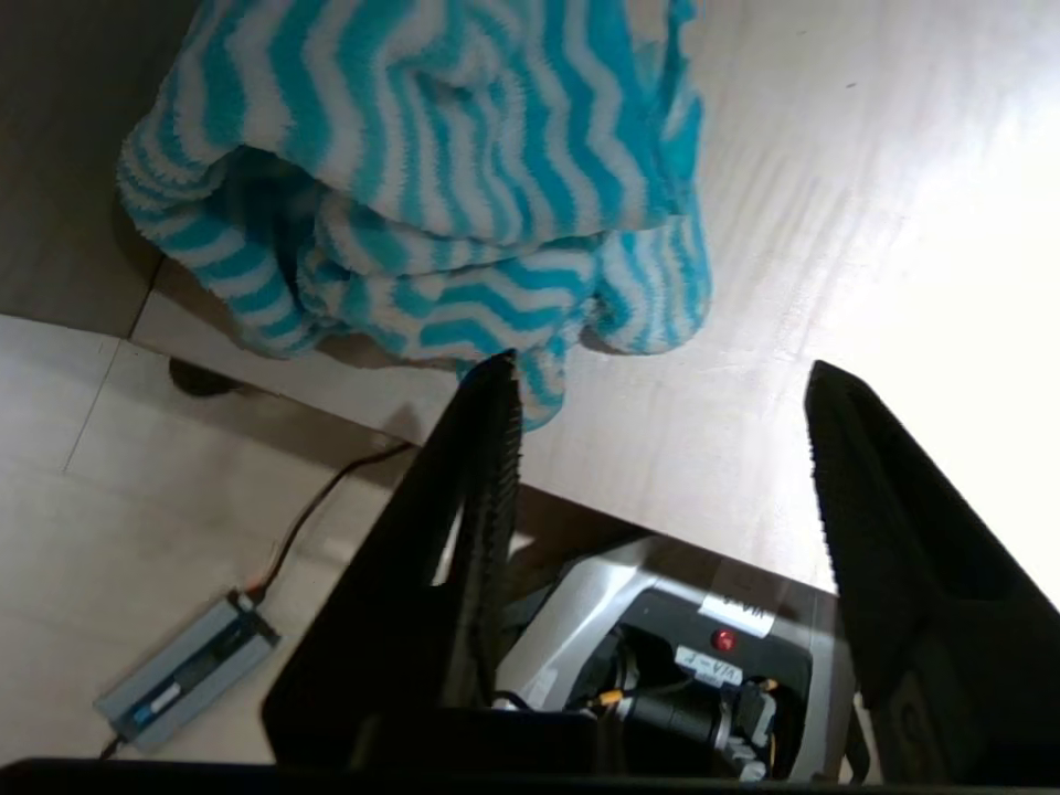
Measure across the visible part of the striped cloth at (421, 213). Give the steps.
Real size ≈ 22.0 cm
Endpoints: (129, 213), (698, 213)
Size in pixels = 698 − 129 = 569 px
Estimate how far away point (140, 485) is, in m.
0.954
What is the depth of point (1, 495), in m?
0.920
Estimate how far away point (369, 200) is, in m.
0.181
